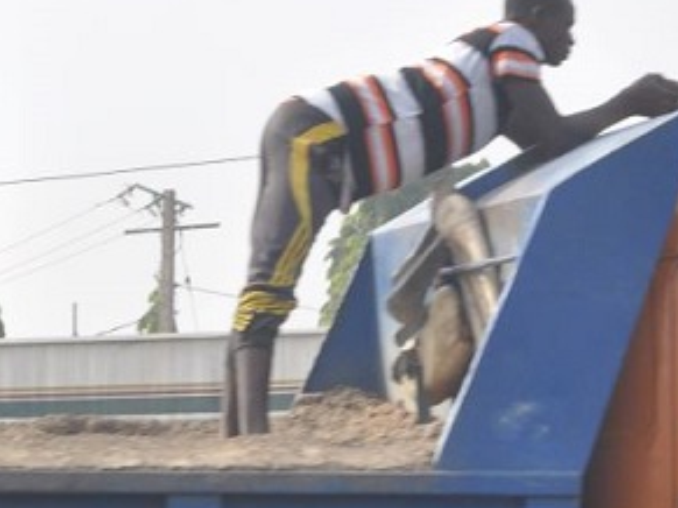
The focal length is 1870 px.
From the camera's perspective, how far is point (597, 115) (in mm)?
5381

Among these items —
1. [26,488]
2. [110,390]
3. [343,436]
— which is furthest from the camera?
[110,390]

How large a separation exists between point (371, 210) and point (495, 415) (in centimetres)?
3339

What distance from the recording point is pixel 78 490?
4.18 m

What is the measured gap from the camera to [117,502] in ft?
13.9

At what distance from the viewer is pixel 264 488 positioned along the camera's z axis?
14.0 ft

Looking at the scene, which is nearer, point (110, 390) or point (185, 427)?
point (185, 427)

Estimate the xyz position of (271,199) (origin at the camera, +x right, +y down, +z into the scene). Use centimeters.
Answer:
(-20, -16, 561)

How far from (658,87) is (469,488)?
1.52 meters

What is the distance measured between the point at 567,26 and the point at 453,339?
4.24 feet

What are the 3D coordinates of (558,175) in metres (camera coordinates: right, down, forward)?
(0.57, -0.20, 4.84)

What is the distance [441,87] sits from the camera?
18.3 ft

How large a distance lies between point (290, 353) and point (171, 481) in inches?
851

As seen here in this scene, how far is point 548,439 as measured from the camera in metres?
4.41

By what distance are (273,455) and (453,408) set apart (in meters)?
0.47

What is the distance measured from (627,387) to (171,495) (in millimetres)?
1215

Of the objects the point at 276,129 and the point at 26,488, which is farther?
the point at 276,129

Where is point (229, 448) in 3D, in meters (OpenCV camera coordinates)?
(-0.28, 0.50, 4.77)

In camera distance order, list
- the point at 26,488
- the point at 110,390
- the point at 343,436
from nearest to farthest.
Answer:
the point at 26,488
the point at 343,436
the point at 110,390

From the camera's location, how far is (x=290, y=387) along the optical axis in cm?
2188

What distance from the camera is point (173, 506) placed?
4228 mm

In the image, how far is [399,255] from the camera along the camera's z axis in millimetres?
5939
